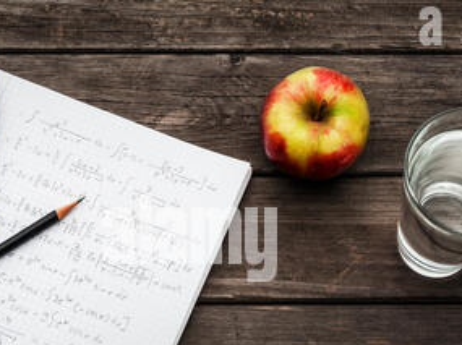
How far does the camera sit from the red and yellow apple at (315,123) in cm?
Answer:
68.6 centimeters
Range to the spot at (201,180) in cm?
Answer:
71.3 centimeters
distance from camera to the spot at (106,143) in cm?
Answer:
71.9 centimeters
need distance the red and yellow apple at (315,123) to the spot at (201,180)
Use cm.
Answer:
8.7 centimeters
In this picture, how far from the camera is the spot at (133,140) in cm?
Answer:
72.0 centimeters
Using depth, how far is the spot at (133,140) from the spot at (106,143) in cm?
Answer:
1.9 centimeters
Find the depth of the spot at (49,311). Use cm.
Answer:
69.7 centimeters
